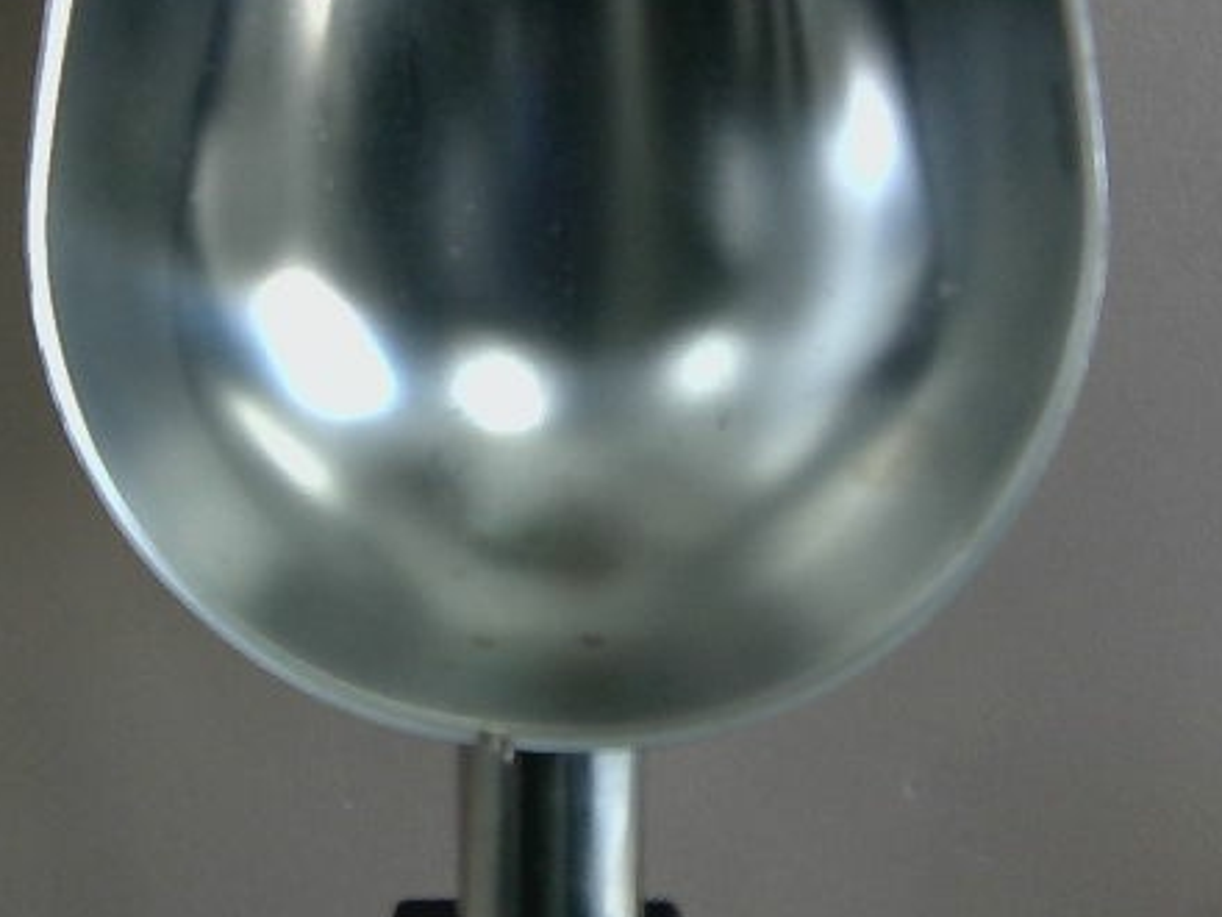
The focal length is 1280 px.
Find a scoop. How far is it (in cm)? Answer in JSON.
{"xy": [567, 245], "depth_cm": 13.9}
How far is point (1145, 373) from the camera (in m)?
0.195
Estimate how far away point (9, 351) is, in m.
0.191
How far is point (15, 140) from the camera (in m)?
0.181
